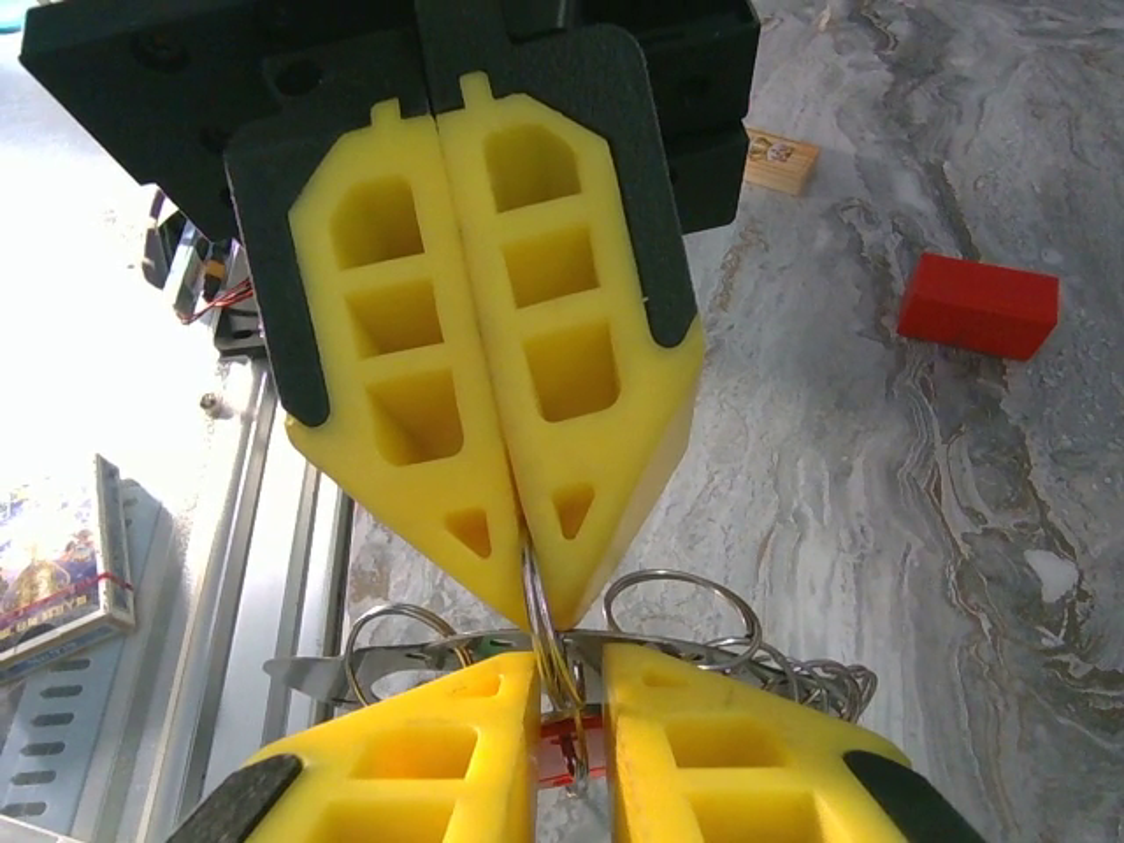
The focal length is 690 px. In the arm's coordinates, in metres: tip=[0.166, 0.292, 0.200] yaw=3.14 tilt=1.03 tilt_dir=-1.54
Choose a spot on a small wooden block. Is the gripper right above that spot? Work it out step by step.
Small wooden block: at (778, 162)
Where the gripper would land: (572, 681)
Error right in the picture ≈ 0.118 m
Error up in the picture ≈ 0.321 m
Picture right, in the arm's axes = (cos(yaw), sin(yaw)) = (cos(3.14), sin(3.14)) = (-1.000, 0.002)
Picture up, in the arm's axes = (-sin(yaw), cos(yaw)) = (-0.002, -1.000)
Move = error right × picture right + error up × picture up = 0.118 × (-1.000, 0.002) + 0.321 × (-0.002, -1.000) = (-0.119, -0.321) m
Goal = tip + move = (0.166, 0.292) + (-0.119, -0.321) = (0.047, -0.029) m
Distance to move = √((-0.119)² + (-0.321)²) = 0.342 m
Lined up (within 0.02 m)? 0.342 ≥ 0.02, so no
